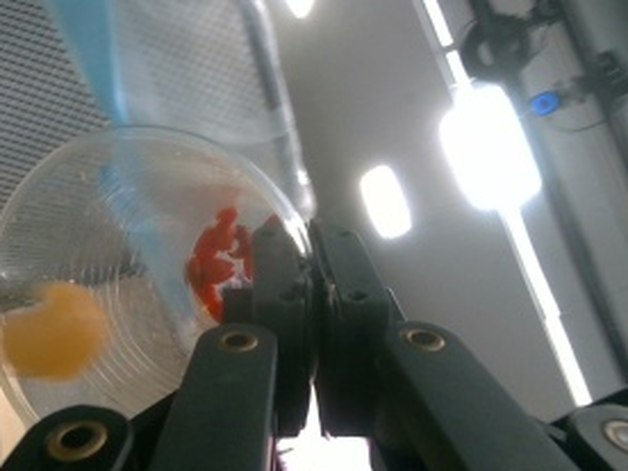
1. Depth estimate for pixel <278, 340>, please.
[A] 13.8 centimeters [B] 8.0 centimeters
B
2. Is pixel <23, 87> or pixel <267, 351> the nearer one?
[A] pixel <267, 351> [B] pixel <23, 87>
A
3. Figure out the depth difference between pixel <560, 253> and the closer pixel <258, 142>
[A] 325.2 centimeters [B] 535.9 centimeters [C] 197.3 centimeters [D] 119.7 centimeters
C
4. Determine whether pixel <180, 103> is located at a distance greater than 11 centimeters from the camera.
[A] No [B] Yes
B
5. Estimate the distance from the camera to pixel <89, 53>.
[A] 16.3 centimeters [B] 10.5 centimeters [C] 39.3 centimeters [D] 25.3 centimeters
A
6. how far is pixel <23, 87> from pixel <560, 253> in real life
[A] 480.5 centimeters [B] 229.2 centimeters
B
